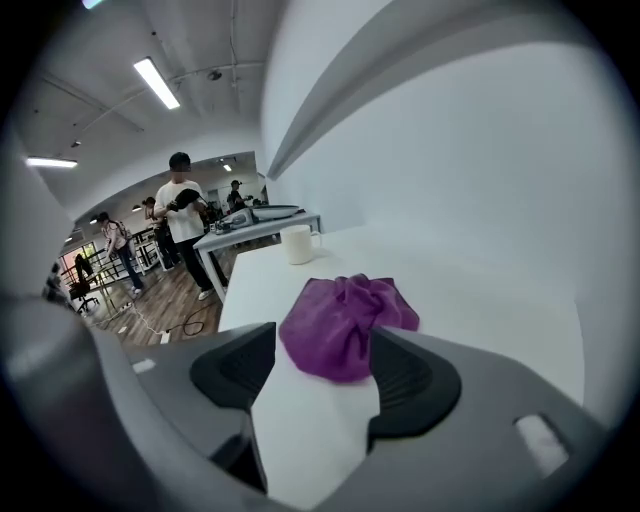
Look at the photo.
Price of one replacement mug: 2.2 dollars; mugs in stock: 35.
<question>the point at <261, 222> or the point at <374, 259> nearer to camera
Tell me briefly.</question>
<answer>That would be the point at <374, 259>.</answer>
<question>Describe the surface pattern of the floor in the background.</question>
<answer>Brown wood-plank pattern</answer>
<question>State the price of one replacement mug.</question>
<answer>One replacement mug costs 2.2 dollars.</answer>
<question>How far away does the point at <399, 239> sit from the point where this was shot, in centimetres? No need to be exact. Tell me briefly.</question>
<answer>The point at <399, 239> sits about 49 centimeters away.</answer>
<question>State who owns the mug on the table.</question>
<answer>The photo doesn't show who owns the mug, so I can't tell.</answer>
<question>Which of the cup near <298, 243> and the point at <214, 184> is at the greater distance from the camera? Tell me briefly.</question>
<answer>The point at <214, 184> is farther.</answer>
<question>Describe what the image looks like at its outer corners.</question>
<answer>Dark, with black vignetting</answer>
